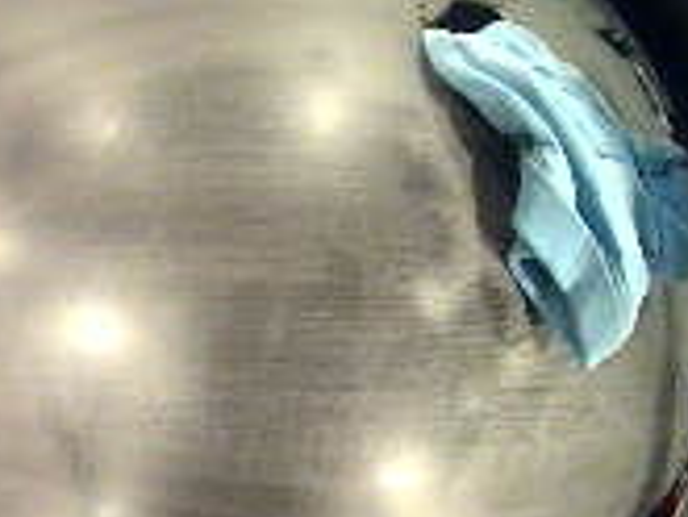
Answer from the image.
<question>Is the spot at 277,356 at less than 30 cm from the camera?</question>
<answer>yes</answer>
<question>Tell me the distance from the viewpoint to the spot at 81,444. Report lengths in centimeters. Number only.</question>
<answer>11</answer>
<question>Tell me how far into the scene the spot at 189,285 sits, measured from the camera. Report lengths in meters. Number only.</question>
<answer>0.14</answer>
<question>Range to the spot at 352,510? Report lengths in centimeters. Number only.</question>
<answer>15</answer>
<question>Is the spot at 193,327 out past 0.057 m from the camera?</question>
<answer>yes</answer>
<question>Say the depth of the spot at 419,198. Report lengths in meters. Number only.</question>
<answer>0.18</answer>
